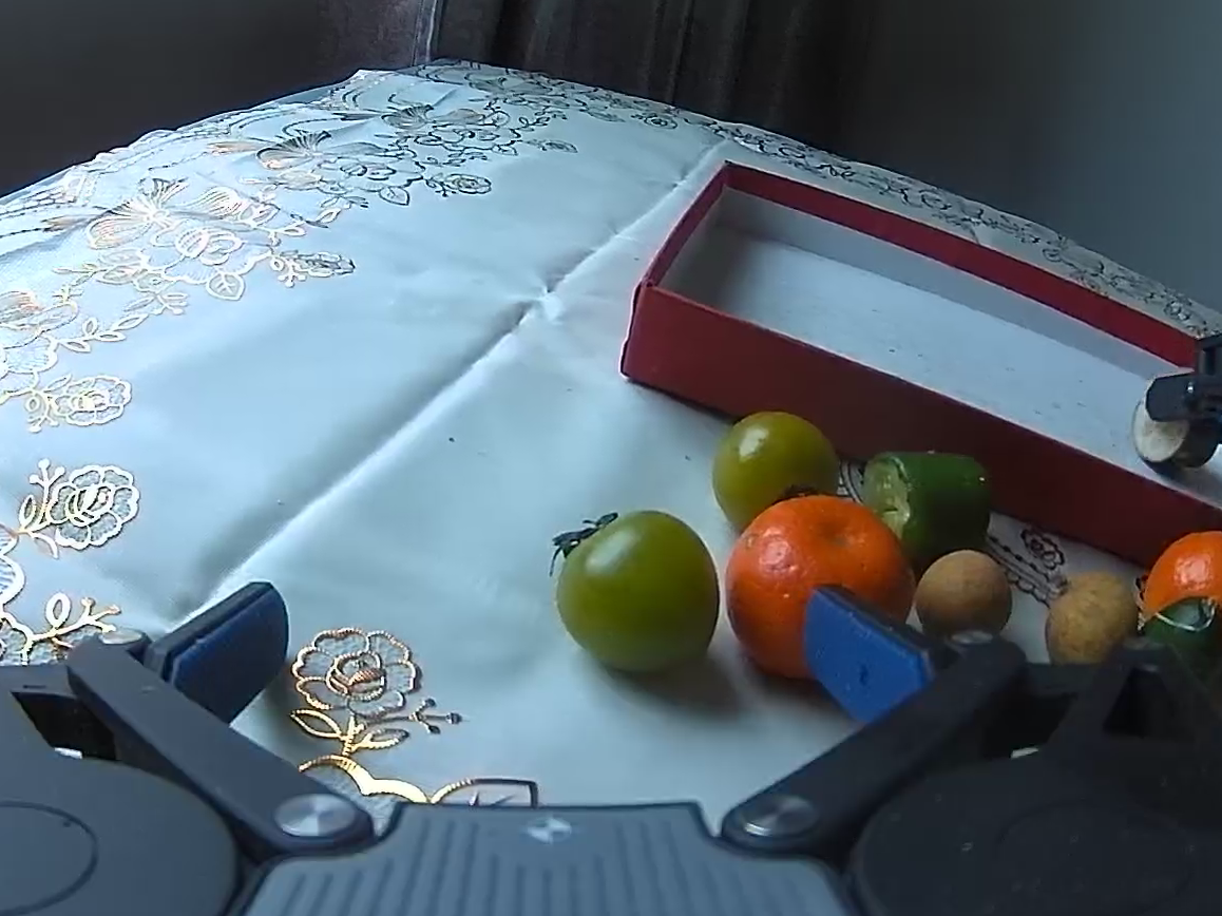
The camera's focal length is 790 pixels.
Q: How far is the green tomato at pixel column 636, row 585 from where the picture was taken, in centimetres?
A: 15.4 centimetres from the camera.
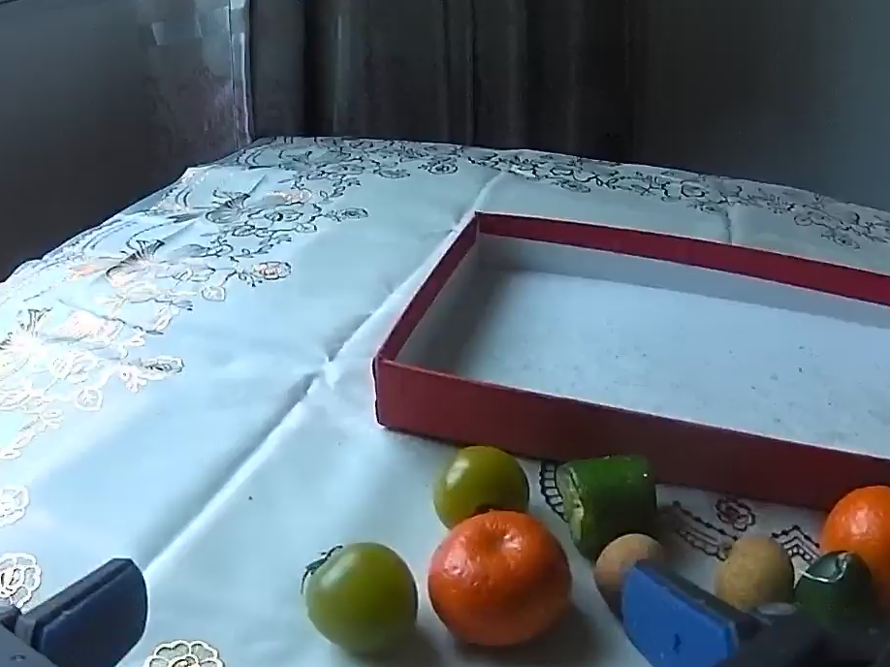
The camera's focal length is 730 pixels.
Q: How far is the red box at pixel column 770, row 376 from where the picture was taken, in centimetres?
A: 33.9 centimetres from the camera.
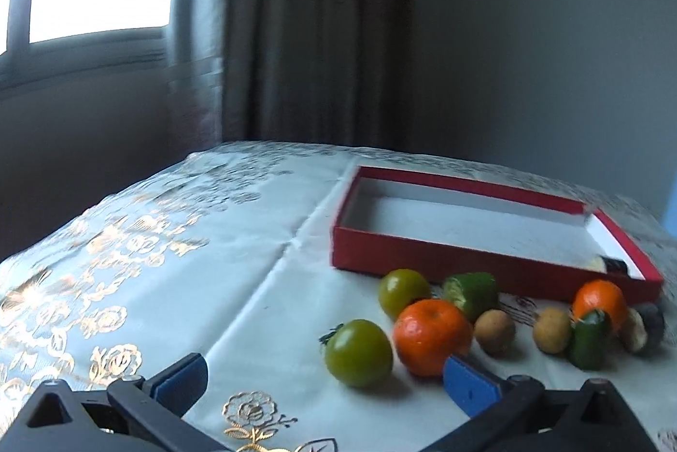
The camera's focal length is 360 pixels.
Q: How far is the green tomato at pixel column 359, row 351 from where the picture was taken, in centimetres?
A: 17.0 centimetres from the camera.
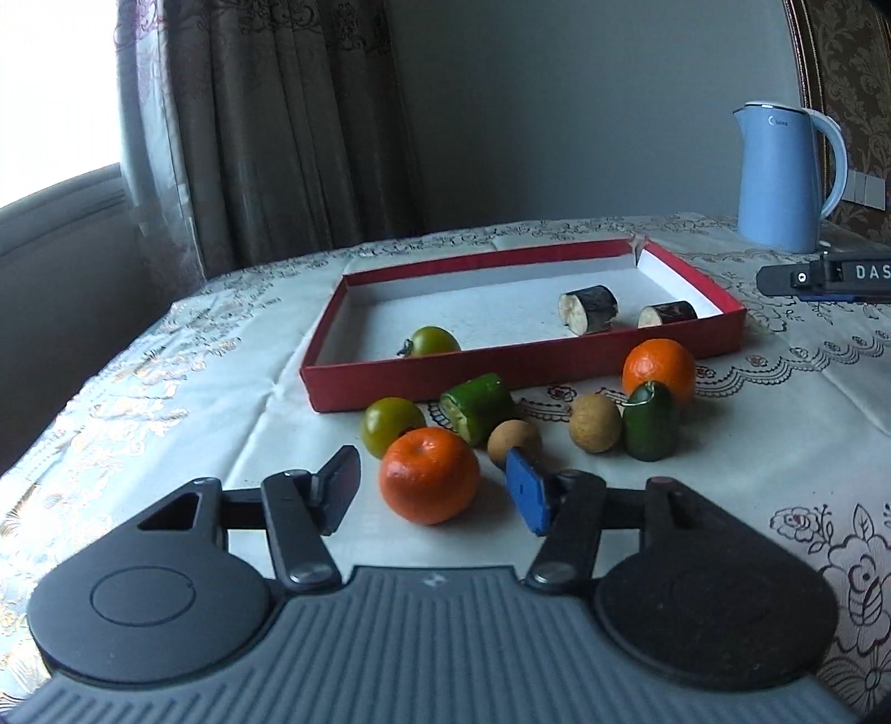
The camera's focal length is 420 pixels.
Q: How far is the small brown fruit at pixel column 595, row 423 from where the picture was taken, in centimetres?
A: 18.7 centimetres from the camera.
